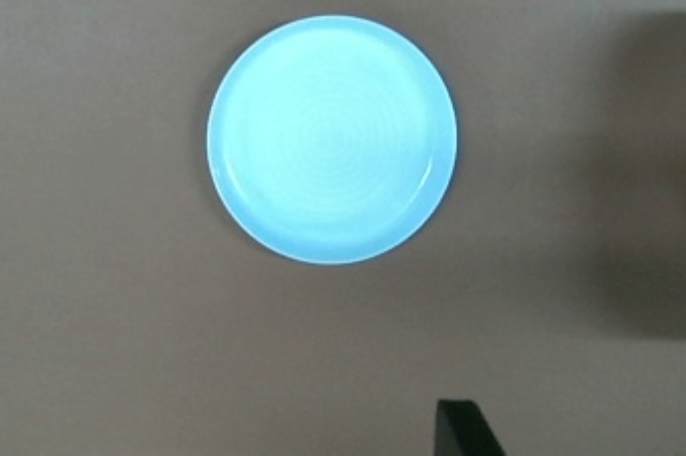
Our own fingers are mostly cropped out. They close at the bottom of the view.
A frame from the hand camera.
What's the left-right and up-down distance between where the gripper is pointing and the blue plate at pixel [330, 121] in inches? Format: JSON Positive means right and down. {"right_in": 2.7, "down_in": -1.8}
Along the tool's pointing axis, how far past the tip is the blue plate in inches? Format: JSON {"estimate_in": 17.1}
